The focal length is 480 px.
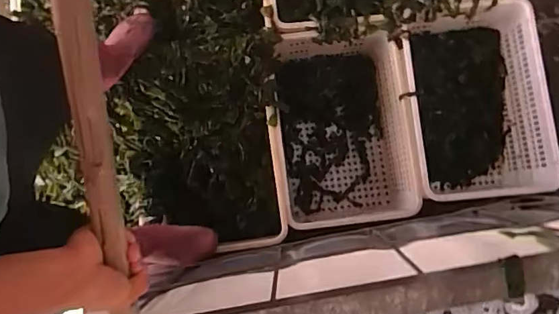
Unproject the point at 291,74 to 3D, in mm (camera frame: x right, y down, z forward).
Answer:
(38, -265, 1499)

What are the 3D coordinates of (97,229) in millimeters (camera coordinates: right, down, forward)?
(-184, 72, 488)

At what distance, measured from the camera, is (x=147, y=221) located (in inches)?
49.16

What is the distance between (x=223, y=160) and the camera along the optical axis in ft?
4.23

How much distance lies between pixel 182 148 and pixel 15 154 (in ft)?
1.57

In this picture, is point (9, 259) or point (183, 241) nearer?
point (9, 259)

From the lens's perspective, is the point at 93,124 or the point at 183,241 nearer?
the point at 93,124

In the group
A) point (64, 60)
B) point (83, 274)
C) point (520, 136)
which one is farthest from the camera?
point (520, 136)

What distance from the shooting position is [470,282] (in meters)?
0.62

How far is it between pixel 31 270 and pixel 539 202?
3.731 feet

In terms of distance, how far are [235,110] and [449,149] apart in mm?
682

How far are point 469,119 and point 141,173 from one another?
0.96 metres

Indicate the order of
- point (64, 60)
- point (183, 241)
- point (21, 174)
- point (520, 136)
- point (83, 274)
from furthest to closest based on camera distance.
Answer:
point (520, 136) > point (183, 241) > point (21, 174) > point (83, 274) > point (64, 60)

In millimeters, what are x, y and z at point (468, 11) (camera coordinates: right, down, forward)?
(519, -405, 1290)

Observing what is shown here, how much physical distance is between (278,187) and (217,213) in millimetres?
247

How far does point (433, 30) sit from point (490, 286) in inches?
39.26

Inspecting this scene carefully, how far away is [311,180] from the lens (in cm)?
151.0

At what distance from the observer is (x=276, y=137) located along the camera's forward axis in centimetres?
127.7

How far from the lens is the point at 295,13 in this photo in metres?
1.29

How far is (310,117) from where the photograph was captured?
59.82 inches

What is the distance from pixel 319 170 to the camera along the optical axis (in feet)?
4.99

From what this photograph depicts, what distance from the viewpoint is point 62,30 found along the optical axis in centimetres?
40.7

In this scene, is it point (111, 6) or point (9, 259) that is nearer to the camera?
point (9, 259)
